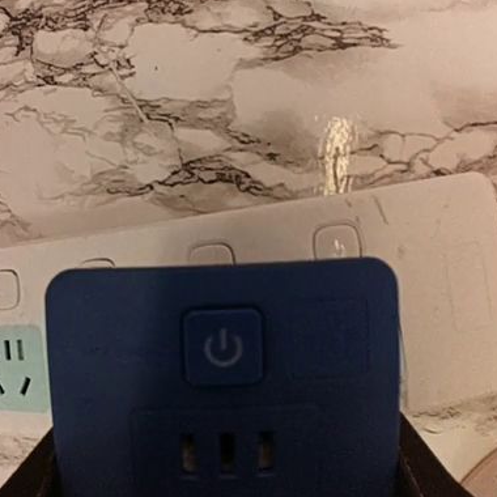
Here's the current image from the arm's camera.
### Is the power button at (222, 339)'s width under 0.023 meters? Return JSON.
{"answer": true}

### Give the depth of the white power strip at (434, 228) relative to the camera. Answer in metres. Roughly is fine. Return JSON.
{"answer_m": 0.14}

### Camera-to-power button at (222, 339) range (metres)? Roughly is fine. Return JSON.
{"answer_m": 0.07}

